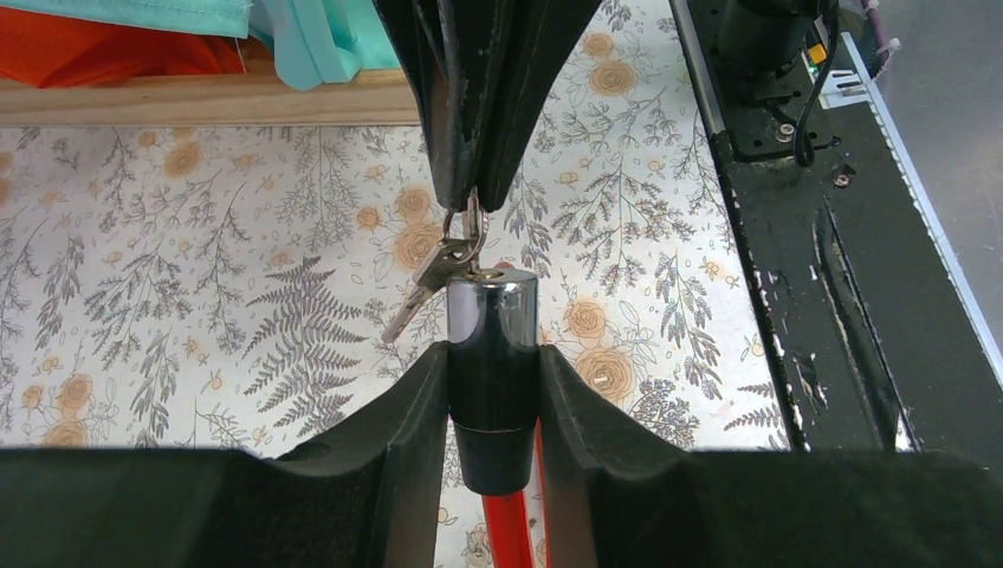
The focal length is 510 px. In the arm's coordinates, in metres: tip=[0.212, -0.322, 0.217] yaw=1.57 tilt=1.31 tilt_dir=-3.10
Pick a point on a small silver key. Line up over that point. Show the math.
Small silver key: pixel (440, 266)
Spot straight below the gripper: (496, 353)
Error right in the image ≈ -0.010 m
Error up in the image ≈ 0.015 m
Image right, in the arm's axes = (cos(yaw), sin(yaw)) = (cos(1.57), sin(1.57)) = (0.001, 1.000)
Image up, in the arm's axes = (-sin(yaw), cos(yaw)) = (-1.000, 0.001)
Move = error right × image right + error up × image up = -0.010 × (0.001, 1.000) + 0.015 × (-1.000, 0.001) = (-0.015, -0.010) m
New position = tip + move = (0.212, -0.322) + (-0.015, -0.010) = (0.197, -0.332) m
Distance to move = √((-0.015)² + (-0.010)²) = 0.018 m
Lined up before moving (within 0.02 m)? 0.018 < 0.02, so yes
